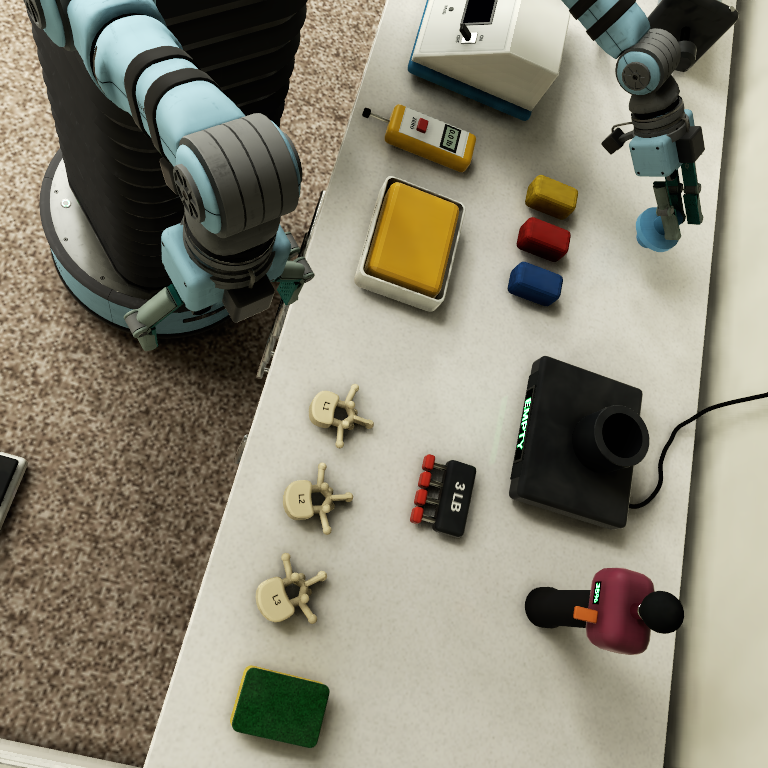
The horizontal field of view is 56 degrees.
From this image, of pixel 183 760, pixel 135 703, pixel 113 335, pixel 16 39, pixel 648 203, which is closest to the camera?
pixel 183 760

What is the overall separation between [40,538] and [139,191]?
0.85 meters

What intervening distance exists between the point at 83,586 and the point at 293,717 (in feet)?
3.21

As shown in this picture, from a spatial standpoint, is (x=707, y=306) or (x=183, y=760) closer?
(x=183, y=760)

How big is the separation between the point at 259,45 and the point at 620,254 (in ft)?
1.99

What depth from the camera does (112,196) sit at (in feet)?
3.98

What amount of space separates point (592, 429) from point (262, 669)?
19.05 inches

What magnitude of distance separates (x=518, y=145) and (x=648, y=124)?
24.3cm

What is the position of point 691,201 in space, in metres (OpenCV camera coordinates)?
(0.430, -0.255, 1.005)

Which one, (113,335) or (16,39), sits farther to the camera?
(16,39)

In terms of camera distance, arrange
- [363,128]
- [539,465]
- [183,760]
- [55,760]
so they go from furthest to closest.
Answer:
[55,760], [363,128], [539,465], [183,760]

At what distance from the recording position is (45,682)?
1.51 meters

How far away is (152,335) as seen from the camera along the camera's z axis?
23.42 inches

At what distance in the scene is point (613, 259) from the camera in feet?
3.63

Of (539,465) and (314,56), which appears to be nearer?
(539,465)

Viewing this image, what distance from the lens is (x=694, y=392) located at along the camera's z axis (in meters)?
1.08

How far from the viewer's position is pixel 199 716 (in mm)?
781

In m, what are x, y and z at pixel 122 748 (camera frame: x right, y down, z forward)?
(-0.550, 0.766, 1.512)

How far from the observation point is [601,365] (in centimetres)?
104.7

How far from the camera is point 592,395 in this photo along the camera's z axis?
976 mm

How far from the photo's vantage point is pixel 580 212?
111.2 cm

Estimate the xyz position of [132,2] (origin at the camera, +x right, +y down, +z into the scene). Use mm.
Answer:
(-174, -264, 498)

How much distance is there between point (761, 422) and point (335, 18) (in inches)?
70.66
